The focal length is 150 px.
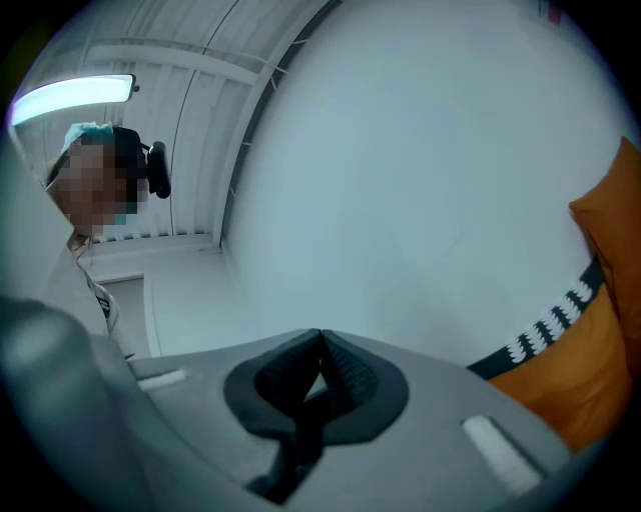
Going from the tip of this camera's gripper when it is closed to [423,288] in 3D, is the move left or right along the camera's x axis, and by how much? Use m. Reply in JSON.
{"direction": "right", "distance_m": 0.365}

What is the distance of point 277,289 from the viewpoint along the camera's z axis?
1.097m

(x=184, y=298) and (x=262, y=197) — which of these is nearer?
(x=262, y=197)

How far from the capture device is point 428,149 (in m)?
0.394

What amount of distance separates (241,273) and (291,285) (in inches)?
38.00

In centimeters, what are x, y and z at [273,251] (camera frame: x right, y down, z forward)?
(-34.3, -2.0, 109.9)

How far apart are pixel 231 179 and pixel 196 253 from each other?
1150mm

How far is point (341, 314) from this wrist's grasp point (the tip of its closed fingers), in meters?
0.669

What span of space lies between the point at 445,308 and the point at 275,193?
3.786 feet

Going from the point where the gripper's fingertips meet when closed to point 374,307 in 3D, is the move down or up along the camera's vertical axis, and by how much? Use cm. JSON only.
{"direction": "down", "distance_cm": 17.1}

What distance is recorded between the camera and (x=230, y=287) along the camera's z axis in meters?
1.804

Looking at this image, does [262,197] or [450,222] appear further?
[262,197]

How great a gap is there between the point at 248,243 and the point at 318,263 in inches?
37.37

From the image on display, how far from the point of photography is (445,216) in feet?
1.296

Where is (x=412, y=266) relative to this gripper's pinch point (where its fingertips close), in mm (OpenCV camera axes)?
(330, -10, 377)

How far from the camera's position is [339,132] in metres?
0.631

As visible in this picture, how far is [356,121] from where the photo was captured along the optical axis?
0.560 m

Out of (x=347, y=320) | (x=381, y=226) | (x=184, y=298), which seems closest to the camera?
(x=381, y=226)

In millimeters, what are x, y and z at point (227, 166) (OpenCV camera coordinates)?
(-982, -938, 1335)

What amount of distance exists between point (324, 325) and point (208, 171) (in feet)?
6.526

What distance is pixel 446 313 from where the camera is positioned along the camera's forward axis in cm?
40.5

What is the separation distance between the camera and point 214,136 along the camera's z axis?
116.3 centimetres

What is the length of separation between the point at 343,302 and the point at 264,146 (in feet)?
4.581

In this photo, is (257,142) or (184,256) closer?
(257,142)

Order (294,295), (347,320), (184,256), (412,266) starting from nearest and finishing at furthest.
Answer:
(412,266)
(347,320)
(294,295)
(184,256)

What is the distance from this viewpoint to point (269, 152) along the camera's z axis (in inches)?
42.39

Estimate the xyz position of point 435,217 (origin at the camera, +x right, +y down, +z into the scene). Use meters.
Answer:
(0.375, -0.120, 0.417)
